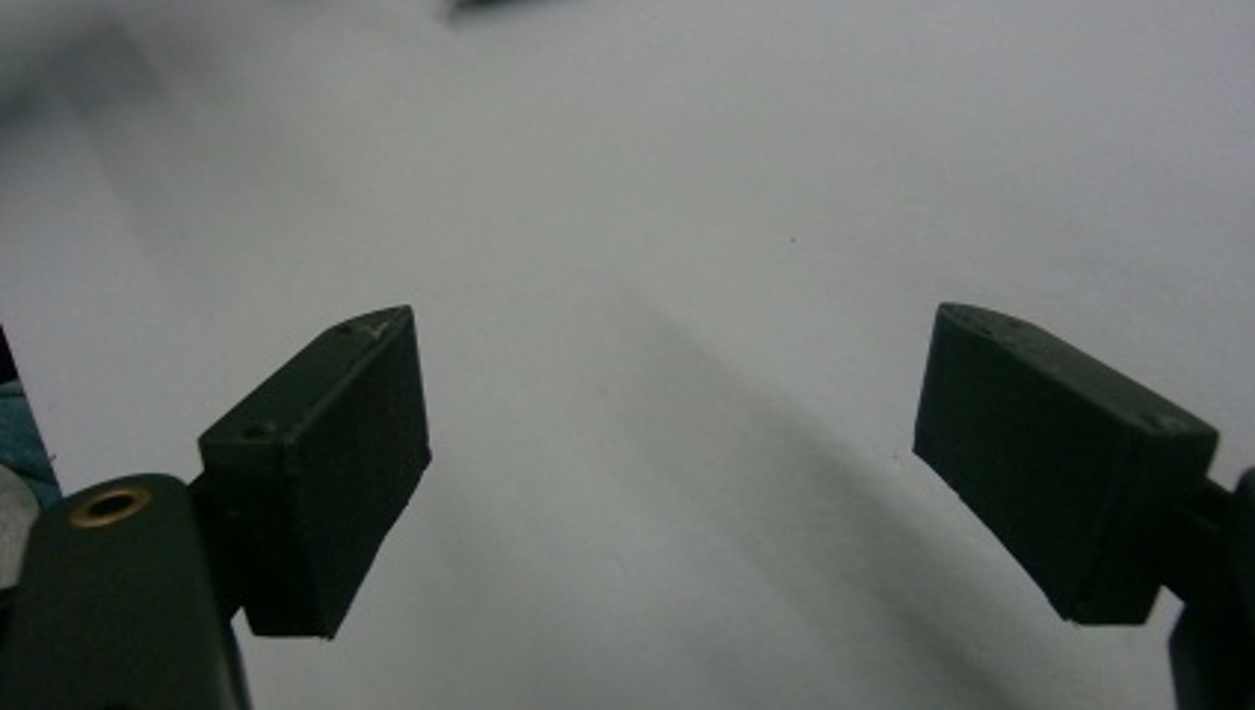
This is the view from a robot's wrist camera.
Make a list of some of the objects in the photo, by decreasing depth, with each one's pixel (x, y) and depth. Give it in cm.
- black plastic part: [1078, 468], 8.0 cm
- black plastic part: [300, 489], 7.5 cm
- black plastic part: [113, 607], 6.0 cm

